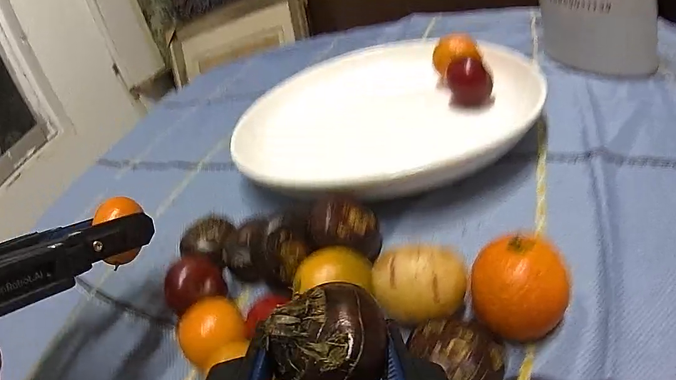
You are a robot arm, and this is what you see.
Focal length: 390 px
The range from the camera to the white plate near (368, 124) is 0.321 m.
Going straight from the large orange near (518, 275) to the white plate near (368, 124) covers 0.219 m.
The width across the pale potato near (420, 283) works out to 0.040 m.
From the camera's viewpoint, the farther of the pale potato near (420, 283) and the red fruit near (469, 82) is the red fruit.
